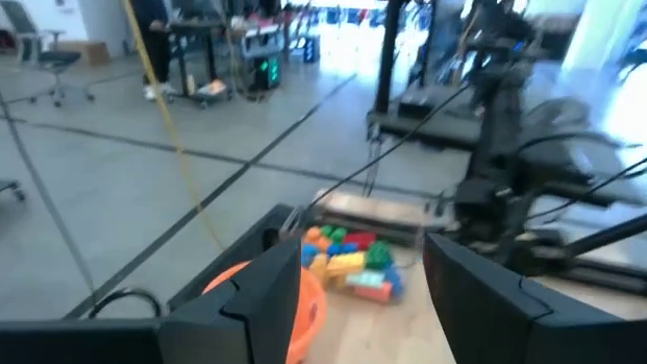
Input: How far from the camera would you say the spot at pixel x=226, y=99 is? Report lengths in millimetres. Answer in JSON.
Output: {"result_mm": 4537}
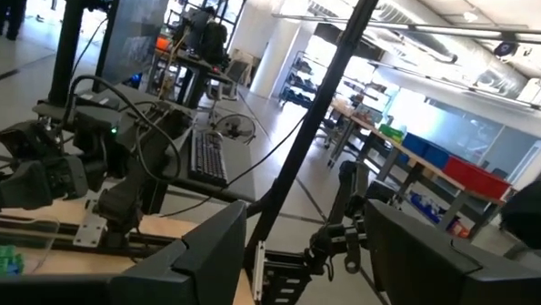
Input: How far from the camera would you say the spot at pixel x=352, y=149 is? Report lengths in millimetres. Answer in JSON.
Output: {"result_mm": 5172}
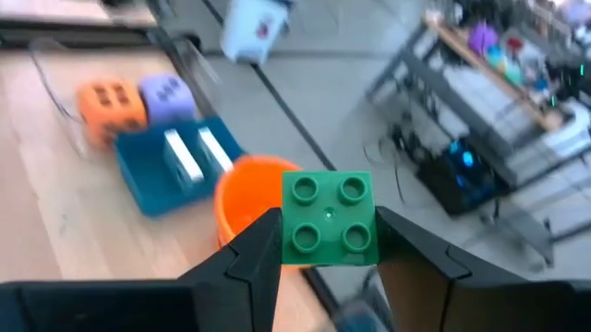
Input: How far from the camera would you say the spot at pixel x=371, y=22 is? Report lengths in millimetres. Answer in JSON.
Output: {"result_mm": 4124}
